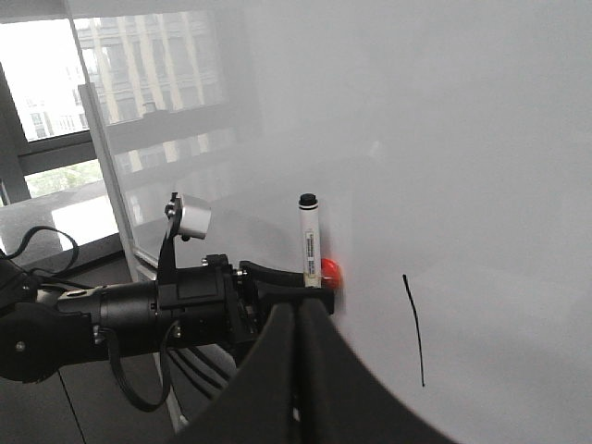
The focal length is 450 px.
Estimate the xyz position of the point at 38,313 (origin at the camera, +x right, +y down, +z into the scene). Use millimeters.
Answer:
(-179, 69, 312)

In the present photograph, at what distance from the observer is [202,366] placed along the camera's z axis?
0.75m

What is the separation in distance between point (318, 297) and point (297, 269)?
0.07 m

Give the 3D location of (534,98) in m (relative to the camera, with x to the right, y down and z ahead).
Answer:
(0.116, -0.056, 0.225)

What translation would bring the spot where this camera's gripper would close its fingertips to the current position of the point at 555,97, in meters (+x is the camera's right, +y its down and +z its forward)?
(0.121, -0.087, 0.101)

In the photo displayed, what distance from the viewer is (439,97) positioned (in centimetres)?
26.4

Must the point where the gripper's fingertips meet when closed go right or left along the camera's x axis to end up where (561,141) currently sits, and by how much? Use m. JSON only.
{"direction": "right", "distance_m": 0.127}

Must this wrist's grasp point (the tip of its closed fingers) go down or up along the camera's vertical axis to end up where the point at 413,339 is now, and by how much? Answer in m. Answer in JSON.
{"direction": "down", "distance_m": 0.063}

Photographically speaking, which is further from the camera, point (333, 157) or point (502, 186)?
point (333, 157)

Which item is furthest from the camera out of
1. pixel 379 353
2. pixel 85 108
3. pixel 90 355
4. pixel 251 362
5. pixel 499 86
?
pixel 85 108

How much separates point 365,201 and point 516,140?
0.12m

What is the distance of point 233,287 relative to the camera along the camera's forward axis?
365 millimetres

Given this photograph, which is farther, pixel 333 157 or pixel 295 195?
pixel 295 195

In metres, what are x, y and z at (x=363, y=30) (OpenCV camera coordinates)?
(0.040, -0.117, 0.291)

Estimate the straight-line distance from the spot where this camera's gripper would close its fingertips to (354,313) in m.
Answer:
0.28

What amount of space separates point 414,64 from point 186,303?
0.756 ft

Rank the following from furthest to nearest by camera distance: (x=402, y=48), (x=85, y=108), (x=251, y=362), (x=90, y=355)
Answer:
(x=85, y=108), (x=90, y=355), (x=402, y=48), (x=251, y=362)

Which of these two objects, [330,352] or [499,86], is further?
[499,86]

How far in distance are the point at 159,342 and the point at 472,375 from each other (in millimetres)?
225

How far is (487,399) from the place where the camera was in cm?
30.5

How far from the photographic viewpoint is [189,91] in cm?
50.2

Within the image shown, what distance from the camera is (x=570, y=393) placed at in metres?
0.26

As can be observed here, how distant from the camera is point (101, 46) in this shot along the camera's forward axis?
0.66 metres

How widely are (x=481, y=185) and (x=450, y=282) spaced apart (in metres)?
0.07

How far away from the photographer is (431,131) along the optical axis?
0.28 meters

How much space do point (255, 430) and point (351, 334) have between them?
352mm

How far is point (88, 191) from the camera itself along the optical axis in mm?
1259
